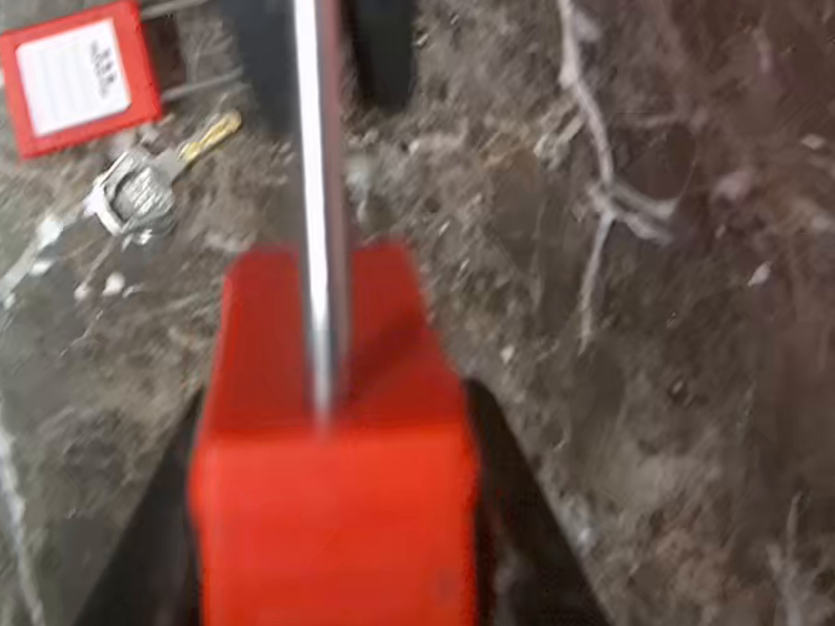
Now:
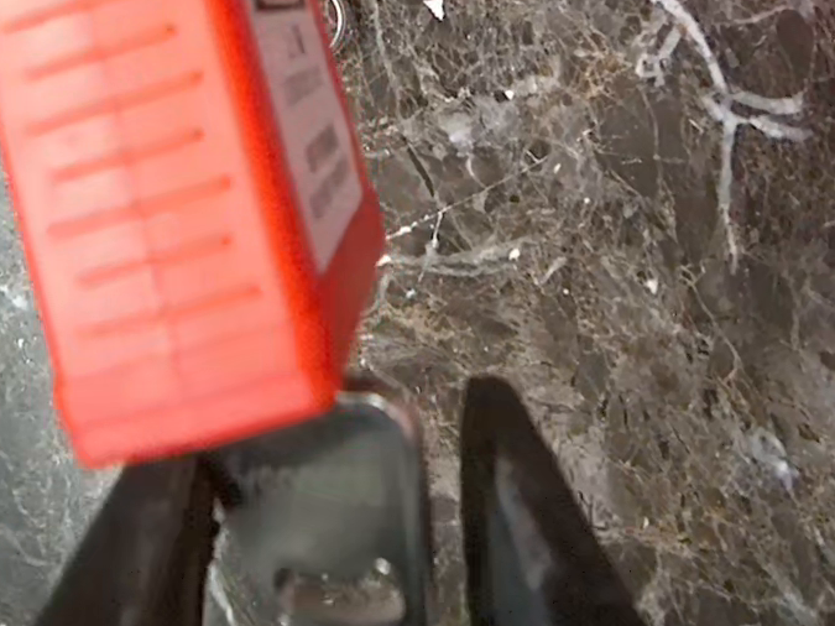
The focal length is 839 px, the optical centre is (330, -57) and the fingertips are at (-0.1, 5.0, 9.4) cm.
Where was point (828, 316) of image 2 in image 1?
[651, 405]
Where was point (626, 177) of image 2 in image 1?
[505, 249]
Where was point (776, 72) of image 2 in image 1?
[657, 176]
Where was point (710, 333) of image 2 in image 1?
[548, 406]
